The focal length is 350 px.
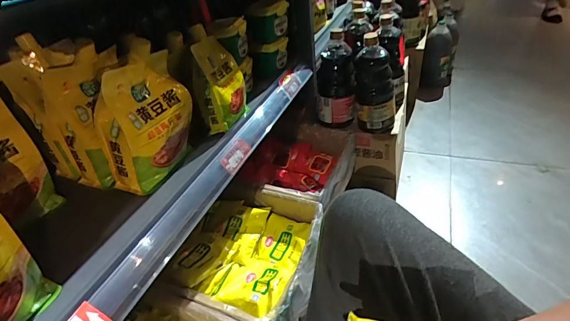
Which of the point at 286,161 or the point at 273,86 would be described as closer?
the point at 273,86

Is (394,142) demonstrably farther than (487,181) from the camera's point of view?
No

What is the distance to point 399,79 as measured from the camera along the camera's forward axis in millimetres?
1026

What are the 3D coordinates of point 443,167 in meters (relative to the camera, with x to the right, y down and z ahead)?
(0.569, 0.026, 1.269)

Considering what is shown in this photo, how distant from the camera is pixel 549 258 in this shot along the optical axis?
35.81 inches

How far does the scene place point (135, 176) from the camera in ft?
1.671

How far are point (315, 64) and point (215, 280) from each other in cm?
59.4

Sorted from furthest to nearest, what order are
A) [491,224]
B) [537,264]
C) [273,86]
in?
1. [491,224]
2. [537,264]
3. [273,86]

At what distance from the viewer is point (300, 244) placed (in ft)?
2.466

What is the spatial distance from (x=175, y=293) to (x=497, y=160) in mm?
1155

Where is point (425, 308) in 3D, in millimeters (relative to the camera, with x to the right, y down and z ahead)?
(151, 158, 379)

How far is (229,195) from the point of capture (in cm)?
83.6

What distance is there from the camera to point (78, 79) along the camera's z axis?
1.583ft

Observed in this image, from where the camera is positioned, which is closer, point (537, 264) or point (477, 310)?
point (477, 310)

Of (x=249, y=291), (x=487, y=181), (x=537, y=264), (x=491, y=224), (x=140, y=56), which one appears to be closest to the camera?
(x=140, y=56)

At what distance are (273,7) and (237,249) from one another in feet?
1.624

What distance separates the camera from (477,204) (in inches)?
42.99

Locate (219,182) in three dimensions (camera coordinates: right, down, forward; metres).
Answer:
(-0.106, 0.036, 0.574)

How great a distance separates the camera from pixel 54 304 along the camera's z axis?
1.259 feet

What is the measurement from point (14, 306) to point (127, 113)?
240mm

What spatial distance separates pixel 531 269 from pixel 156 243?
0.906 metres

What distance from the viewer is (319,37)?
114.4 centimetres

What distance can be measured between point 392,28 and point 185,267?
839 millimetres
